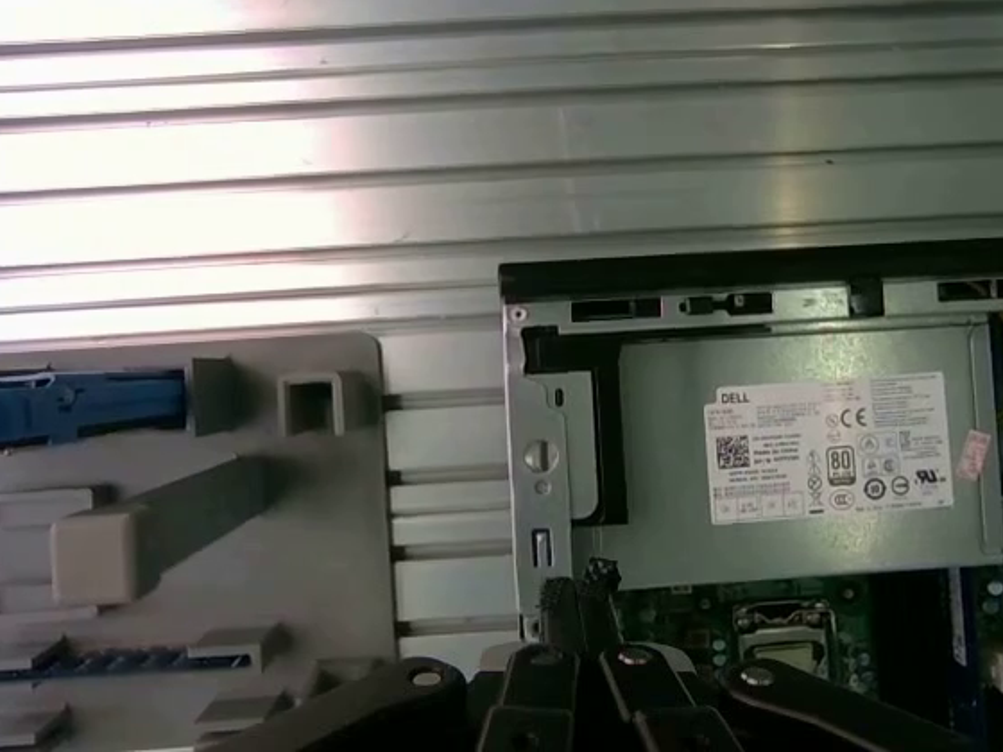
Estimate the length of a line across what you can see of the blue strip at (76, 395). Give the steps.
True span ≈ 2.3 cm
Edges: (74, 373), (80, 437)
Span in pixels = √((80 - 74)² + (437 - 373)²) = 64 px
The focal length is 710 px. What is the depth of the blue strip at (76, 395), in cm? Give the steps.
Distance from the camera = focal length · true span / span in pixels = 710 · 2.3 / 64 = 25.5 cm
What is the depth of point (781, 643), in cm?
35.1
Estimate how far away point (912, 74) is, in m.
0.384
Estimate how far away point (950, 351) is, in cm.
22.1
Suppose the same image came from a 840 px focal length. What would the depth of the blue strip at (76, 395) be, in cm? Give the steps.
Distance from the camera = focal length · true span / span in pixels = 840 · 2.3 / 64 = 30.2 cm
